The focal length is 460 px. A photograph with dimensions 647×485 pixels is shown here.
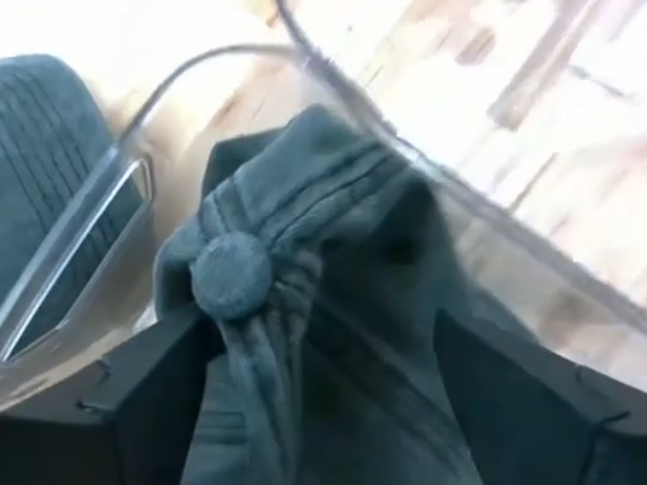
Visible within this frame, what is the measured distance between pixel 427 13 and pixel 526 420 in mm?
210

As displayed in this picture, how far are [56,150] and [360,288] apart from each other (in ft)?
0.466

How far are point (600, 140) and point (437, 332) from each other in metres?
0.185

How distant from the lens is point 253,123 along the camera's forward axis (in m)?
0.225

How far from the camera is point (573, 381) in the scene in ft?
0.232

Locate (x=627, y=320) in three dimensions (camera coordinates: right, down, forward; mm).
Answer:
(152, 39, 239)

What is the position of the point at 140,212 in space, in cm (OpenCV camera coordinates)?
(-8.1, -1.3, 19.8)

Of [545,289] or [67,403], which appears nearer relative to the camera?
[67,403]

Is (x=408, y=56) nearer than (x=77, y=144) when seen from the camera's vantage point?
No

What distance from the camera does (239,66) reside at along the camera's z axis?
224mm

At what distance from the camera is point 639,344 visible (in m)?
0.239

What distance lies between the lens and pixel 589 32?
234 mm

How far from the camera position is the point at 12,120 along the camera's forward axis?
0.596ft

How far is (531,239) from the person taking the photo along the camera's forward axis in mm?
235

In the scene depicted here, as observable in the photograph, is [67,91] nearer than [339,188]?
No

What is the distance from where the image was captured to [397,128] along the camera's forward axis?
230 mm

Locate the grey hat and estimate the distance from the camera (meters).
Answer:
(317, 245), 0.108 meters

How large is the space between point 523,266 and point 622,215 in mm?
55
